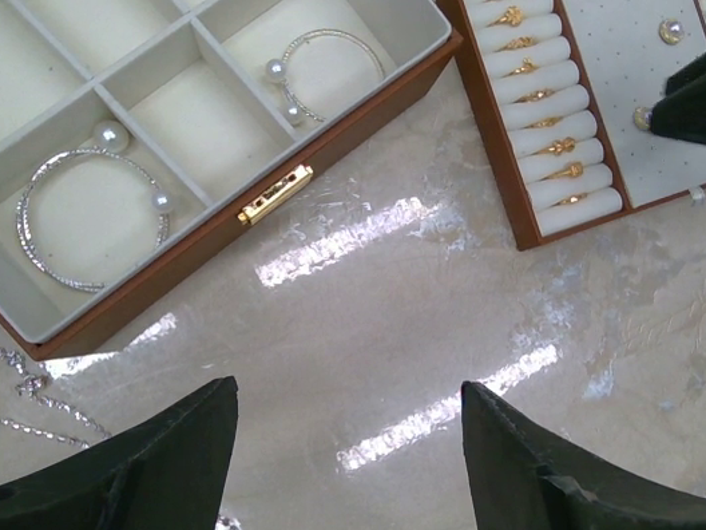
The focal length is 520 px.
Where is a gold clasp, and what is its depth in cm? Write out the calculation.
Pixel: (297, 180)
Opposite edges: (242, 221), (311, 168)
Size in pixels = √((311 - 242)² + (221 - 168)²) = 87 px
Physical size ≈ 3.8 cm
Distance = focal length · physical size / size in pixels = 520 · 3.8 / 87 = 22.7 cm
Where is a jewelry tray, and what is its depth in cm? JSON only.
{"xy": [202, 28], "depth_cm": 23.7}
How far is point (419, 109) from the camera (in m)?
0.29
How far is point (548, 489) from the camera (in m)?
0.08
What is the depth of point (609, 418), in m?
0.31
